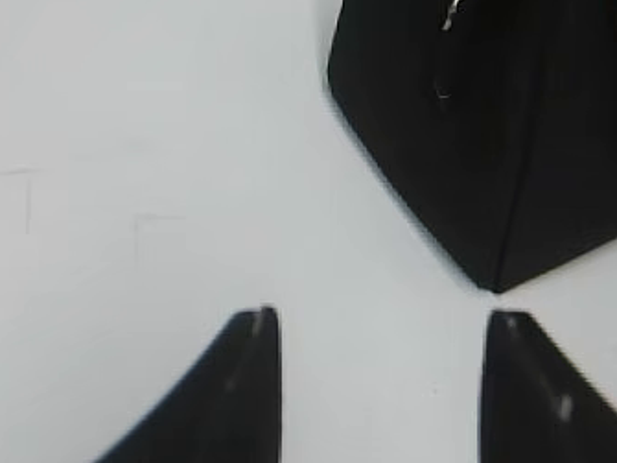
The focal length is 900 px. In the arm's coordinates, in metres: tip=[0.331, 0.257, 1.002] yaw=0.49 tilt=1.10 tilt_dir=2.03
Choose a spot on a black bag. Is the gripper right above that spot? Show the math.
Black bag: at (584, 50)
Spot straight below the gripper: below the picture
Gap right in the picture ≈ 0.078 m
Gap up in the picture ≈ 0.180 m
Picture right, in the arm's axes = (cos(yaw), sin(yaw)) = (cos(0.49), sin(0.49)) = (0.882, 0.471)
Picture up, in the arm's axes = (-sin(yaw), cos(yaw)) = (-0.471, 0.882)
Move = gap right × picture right + gap up × picture up = 0.078 × (0.882, 0.471) + 0.180 × (-0.471, 0.882) = (-0.016, 0.195) m
Goal = tip + move = (0.331, 0.257) + (-0.016, 0.195) = (0.315, 0.452) m
Length of the move = √((-0.016)² + 0.195²) = 0.196 m
Lined up (within 0.02 m)? 0.196 ≥ 0.02, so no
